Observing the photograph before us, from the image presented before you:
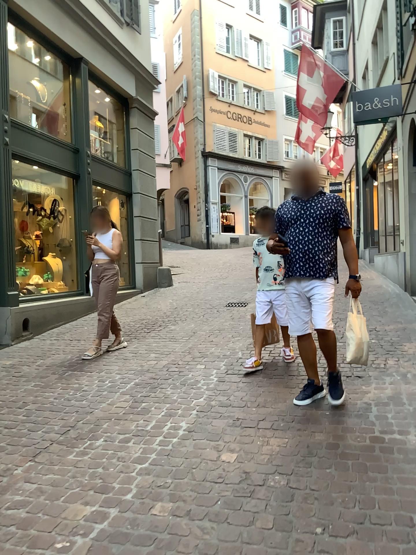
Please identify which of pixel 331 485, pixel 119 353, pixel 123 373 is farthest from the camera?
pixel 119 353

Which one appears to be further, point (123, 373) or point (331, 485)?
point (123, 373)

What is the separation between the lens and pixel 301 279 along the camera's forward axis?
322 cm

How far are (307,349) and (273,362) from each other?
887 mm

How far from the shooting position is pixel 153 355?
478 cm

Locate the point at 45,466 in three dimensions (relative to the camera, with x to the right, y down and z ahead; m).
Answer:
(-0.91, 1.09, 2.59)

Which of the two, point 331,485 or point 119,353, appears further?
point 119,353

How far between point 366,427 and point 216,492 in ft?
3.58

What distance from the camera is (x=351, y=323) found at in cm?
306

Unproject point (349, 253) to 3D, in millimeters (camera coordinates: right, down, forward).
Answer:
(992, -124, 3232)

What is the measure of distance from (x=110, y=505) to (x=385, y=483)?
1.31m

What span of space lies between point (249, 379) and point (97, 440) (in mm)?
1425

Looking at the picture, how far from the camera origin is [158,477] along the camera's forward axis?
2398mm

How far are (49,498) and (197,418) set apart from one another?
1.11 m

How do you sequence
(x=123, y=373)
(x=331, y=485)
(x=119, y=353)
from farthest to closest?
(x=119, y=353), (x=123, y=373), (x=331, y=485)

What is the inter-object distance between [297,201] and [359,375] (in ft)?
5.02

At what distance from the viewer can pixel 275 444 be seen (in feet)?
8.73

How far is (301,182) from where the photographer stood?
131 inches

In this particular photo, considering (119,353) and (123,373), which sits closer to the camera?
(123,373)

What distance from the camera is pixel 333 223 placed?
320cm

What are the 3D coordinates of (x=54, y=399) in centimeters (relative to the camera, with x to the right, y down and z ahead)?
(-121, 100, 364)

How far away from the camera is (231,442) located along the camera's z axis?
107 inches

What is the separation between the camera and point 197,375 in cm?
406
